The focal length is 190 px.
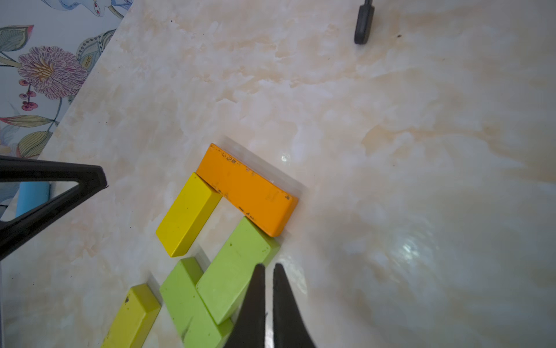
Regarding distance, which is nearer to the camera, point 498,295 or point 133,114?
point 498,295

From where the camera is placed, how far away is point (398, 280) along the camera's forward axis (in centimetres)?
10.7

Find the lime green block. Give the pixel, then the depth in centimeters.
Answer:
[237,268], 13.1 centimeters

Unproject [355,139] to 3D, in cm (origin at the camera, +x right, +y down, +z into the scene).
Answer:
(5.7, -1.9, 13.5)

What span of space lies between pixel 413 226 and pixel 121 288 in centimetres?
25.5

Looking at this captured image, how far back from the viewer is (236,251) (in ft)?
0.440

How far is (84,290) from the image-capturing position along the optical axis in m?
0.214

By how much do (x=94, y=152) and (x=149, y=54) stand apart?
15.5 centimetres

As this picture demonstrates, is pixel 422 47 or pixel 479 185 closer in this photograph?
pixel 479 185

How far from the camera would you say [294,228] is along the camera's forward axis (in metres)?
0.136

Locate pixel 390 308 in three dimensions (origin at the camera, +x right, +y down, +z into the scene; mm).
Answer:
(64, 70, 105)

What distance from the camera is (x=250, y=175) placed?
0.476ft

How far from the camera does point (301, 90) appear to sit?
6.41 inches

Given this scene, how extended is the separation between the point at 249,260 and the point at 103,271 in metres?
0.191

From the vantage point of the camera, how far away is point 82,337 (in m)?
0.196

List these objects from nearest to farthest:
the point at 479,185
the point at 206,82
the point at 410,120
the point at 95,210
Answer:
1. the point at 479,185
2. the point at 410,120
3. the point at 206,82
4. the point at 95,210

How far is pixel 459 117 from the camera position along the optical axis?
0.114 m
